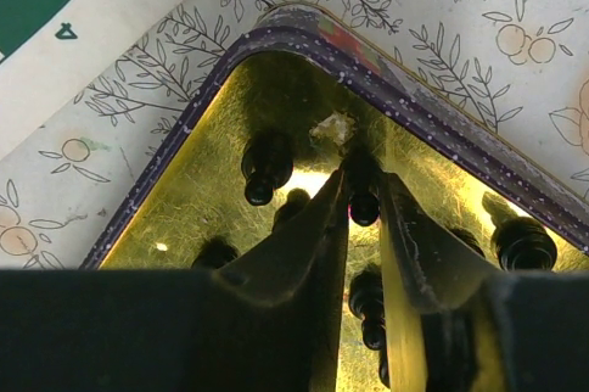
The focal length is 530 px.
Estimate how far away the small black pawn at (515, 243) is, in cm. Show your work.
Physical size ≈ 1.9 cm
Endpoints: (494, 243), (554, 243)
Apparent size = 554 - 494 = 60 px
Depth = focal length · physical size / apparent size = 530 · 1.9 / 60 = 16.8 cm
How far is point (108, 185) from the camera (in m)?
0.171
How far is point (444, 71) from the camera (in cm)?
16.3
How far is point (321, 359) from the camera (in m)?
0.077
